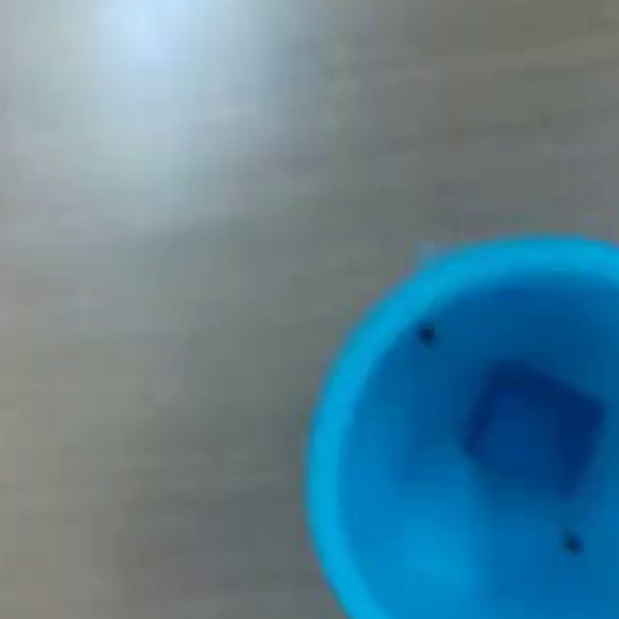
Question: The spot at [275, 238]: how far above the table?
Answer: 0 mm

